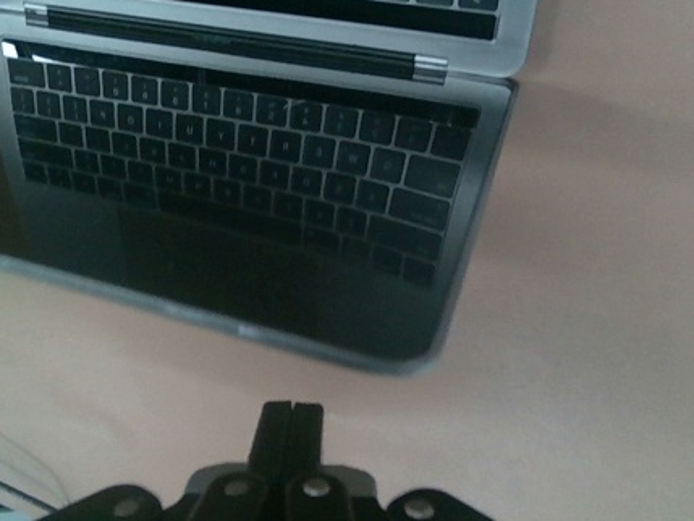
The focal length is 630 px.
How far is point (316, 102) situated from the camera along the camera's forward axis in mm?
270

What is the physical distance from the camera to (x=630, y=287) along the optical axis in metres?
0.322

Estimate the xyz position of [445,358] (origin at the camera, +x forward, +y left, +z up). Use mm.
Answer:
(388, -60, -59)

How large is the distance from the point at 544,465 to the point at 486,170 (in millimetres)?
256

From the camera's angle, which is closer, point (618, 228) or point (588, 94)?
point (588, 94)

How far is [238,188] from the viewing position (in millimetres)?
231

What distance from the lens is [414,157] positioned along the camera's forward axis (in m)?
0.239

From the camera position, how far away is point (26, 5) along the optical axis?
1.081 feet

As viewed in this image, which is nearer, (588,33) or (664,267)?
(588,33)

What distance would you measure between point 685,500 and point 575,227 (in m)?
0.204

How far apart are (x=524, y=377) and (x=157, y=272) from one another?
251 millimetres

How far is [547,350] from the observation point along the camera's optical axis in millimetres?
361

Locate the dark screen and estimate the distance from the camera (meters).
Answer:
(220, 182), 0.234 meters

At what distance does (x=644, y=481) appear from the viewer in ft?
1.297

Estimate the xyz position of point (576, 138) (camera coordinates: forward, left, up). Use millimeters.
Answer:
(287, -106, 57)

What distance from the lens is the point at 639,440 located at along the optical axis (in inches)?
14.88

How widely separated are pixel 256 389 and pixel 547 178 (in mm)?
264

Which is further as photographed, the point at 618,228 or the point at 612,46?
the point at 618,228
